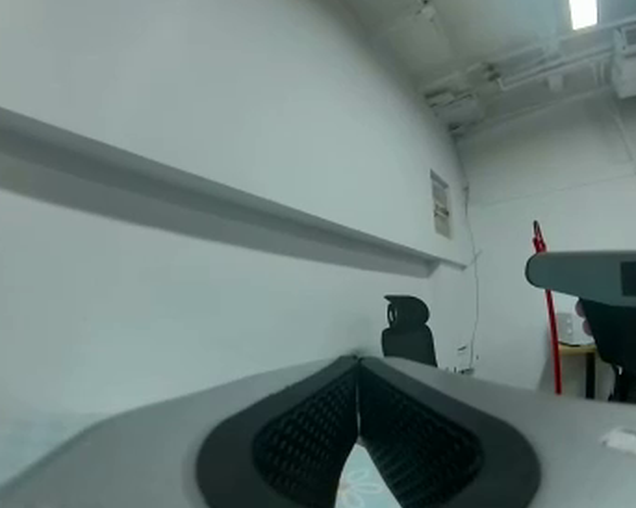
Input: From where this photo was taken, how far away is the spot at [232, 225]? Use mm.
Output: 1098 mm.
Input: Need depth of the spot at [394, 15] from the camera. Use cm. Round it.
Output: 159 cm.
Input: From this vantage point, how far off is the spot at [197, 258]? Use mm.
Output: 990 mm.
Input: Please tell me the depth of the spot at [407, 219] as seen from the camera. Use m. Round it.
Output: 1.79 m.
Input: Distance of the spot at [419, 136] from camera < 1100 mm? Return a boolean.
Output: False
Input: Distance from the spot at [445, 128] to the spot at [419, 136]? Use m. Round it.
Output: 0.91 m.
